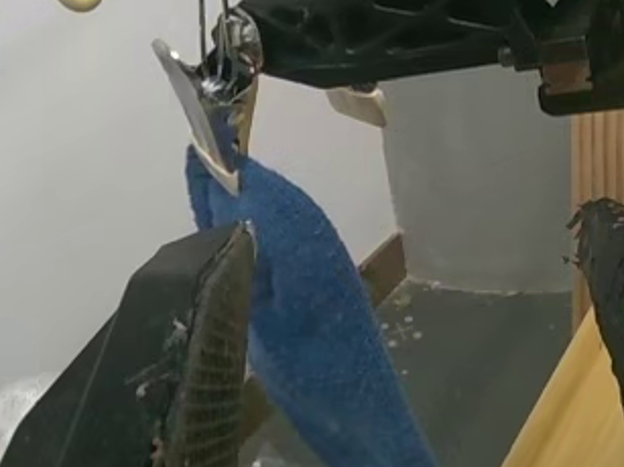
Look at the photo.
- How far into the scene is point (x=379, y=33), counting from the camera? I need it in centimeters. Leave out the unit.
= 15
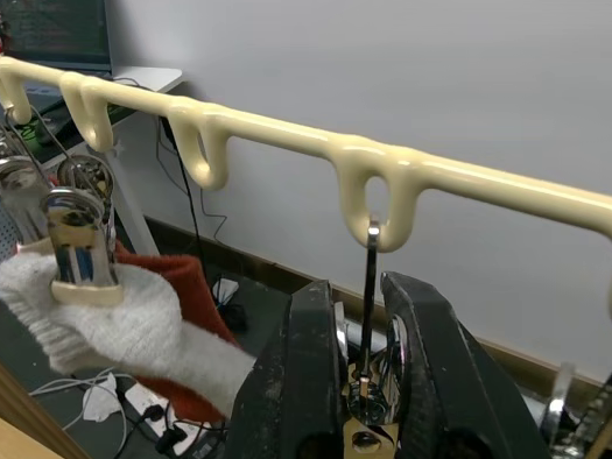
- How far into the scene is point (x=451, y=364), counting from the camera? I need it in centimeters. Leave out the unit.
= 7
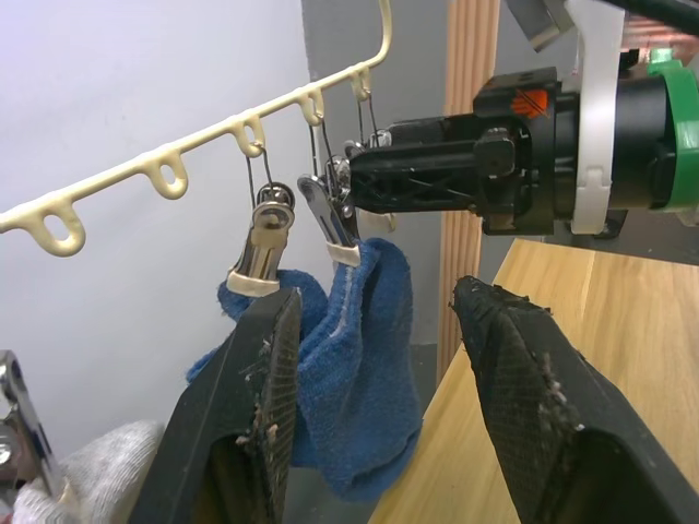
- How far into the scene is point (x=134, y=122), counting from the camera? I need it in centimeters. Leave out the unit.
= 62
